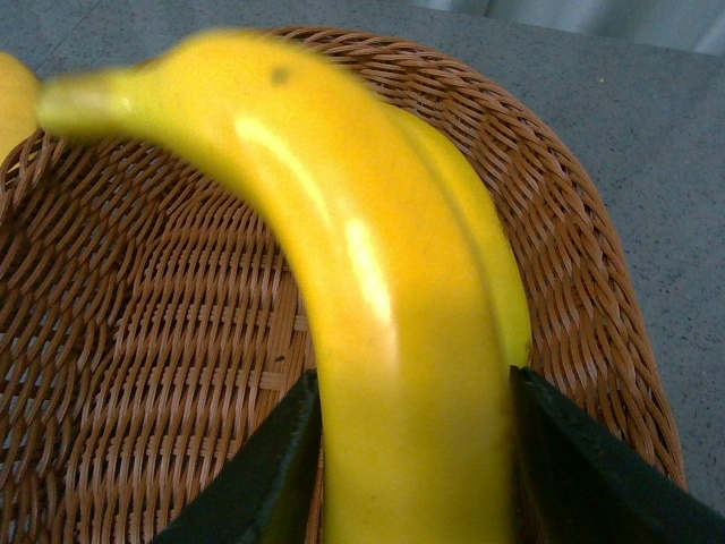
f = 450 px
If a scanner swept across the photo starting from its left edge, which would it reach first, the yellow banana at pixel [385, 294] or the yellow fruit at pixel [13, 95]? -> the yellow fruit
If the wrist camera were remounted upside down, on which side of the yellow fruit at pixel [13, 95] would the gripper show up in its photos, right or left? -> left
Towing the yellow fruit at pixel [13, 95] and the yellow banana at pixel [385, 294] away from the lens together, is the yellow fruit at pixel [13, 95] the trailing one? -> no
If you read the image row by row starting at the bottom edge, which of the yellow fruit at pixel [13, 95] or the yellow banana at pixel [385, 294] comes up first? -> the yellow banana
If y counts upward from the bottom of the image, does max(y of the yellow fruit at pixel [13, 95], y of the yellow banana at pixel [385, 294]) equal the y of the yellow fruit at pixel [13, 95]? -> yes
